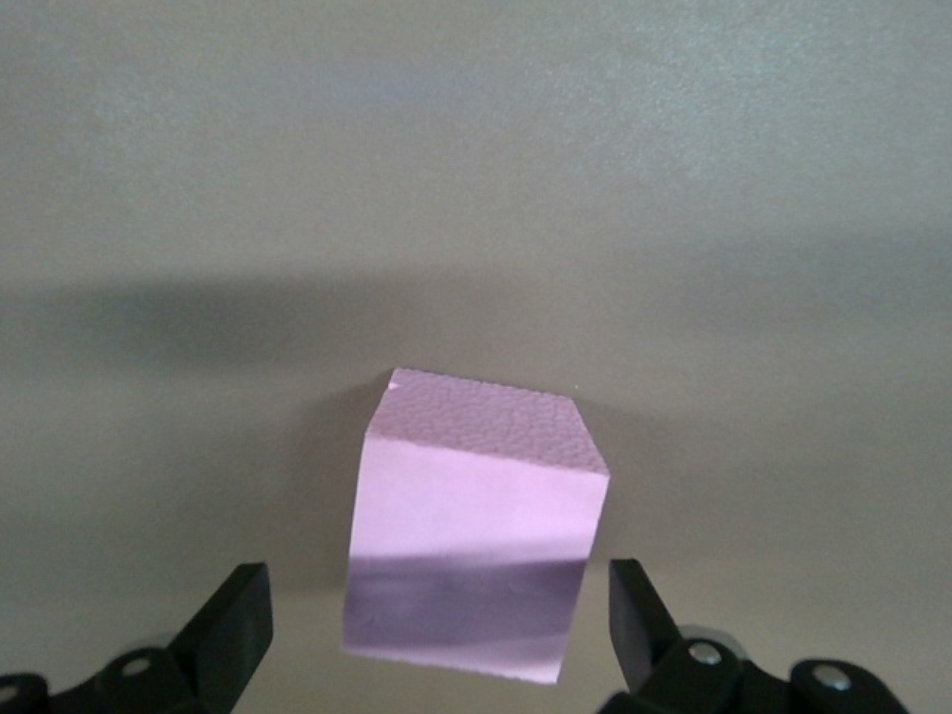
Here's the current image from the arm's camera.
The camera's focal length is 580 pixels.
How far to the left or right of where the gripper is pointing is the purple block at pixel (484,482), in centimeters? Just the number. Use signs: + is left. -1.1
